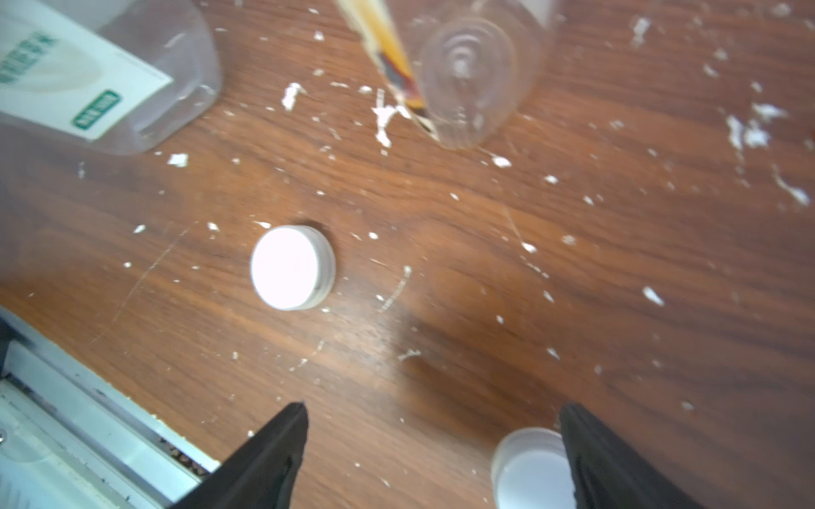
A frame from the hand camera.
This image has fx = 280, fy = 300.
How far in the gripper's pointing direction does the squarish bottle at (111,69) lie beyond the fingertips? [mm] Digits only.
93
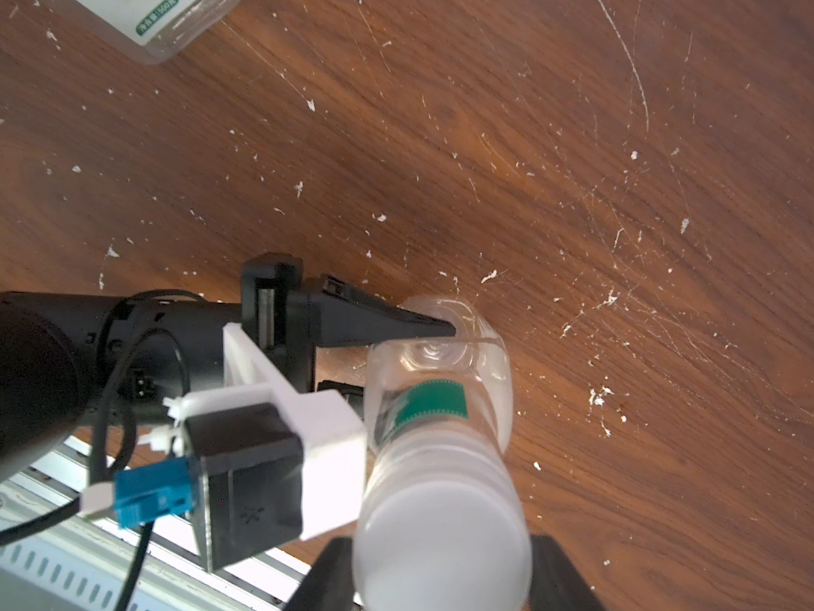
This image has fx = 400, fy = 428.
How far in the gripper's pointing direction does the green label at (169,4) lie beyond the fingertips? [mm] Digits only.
210
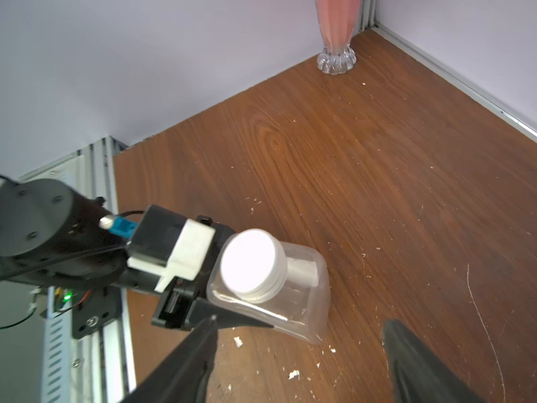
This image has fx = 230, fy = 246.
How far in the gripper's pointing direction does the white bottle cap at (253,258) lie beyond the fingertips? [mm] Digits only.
50
